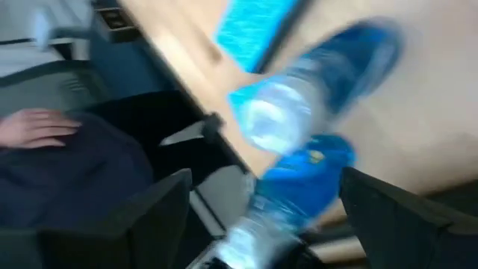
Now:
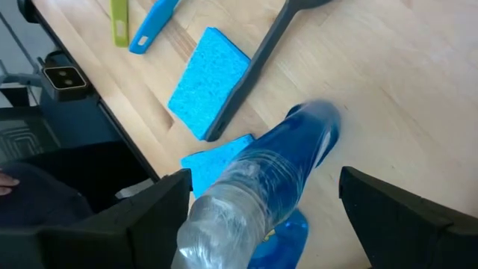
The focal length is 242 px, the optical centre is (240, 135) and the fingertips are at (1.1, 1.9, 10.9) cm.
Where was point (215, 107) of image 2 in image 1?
[264, 37]
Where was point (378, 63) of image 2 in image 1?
out of view
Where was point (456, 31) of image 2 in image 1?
out of view
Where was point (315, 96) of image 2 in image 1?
[377, 13]
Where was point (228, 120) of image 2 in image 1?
[276, 50]
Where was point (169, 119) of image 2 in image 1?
[215, 54]
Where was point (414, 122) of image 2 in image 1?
out of view
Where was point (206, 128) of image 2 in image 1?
[255, 59]
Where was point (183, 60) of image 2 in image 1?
out of view
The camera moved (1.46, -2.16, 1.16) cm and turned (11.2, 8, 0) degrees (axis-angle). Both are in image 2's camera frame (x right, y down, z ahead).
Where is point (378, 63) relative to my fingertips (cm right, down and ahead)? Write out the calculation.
In image 1: out of view, so can't triangulate
Estimated depth ≈ 17.2 cm
Right of the camera = (x − centre x) × depth ÷ focal length = (378 − 240) × 17.2 ÷ 242 = 9.8 cm
Down from the camera = (y − centre y) × depth ÷ focal length = (63 − 135) × 17.2 ÷ 242 = -5.1 cm
Offset = (right, down, depth) − fingertips = (9.8, -5.1, 17.2) − (1.1, 1.9, 10.9) = (8.7, -7.0, 6.3) cm
Between the fingers? no
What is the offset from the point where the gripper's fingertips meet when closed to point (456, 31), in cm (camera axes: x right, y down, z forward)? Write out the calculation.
In image 1: out of view, so can't triangulate
Estimated depth ≈ 14.7 cm
Right of the camera ≈ 13.3 cm
Down from the camera ≈ -6.4 cm
Offset = (right, down, depth) − fingertips = (13.3, -6.4, 14.7) − (1.1, 1.9, 10.9) = (12.2, -8.3, 3.8) cm
Between the fingers? no
